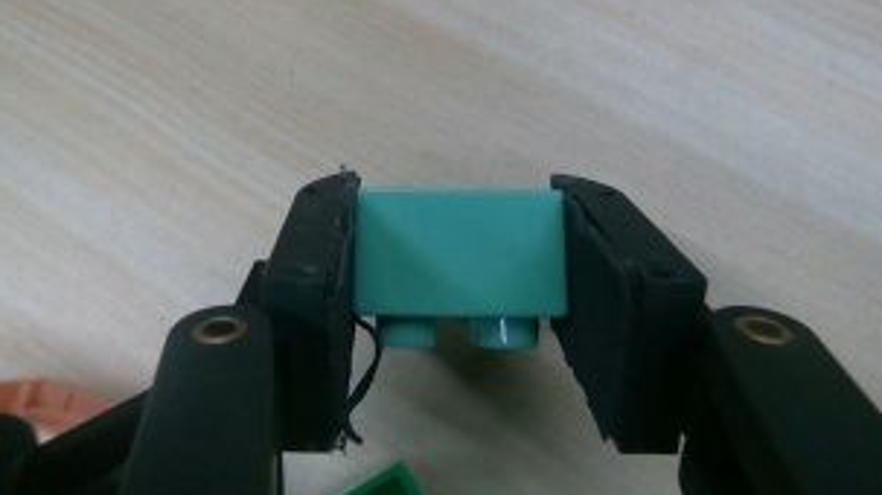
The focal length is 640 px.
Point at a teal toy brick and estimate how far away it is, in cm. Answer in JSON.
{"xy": [458, 248], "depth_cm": 8.8}
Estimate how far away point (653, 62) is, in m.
0.137
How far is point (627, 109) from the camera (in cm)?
13.5
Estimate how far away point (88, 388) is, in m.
0.131
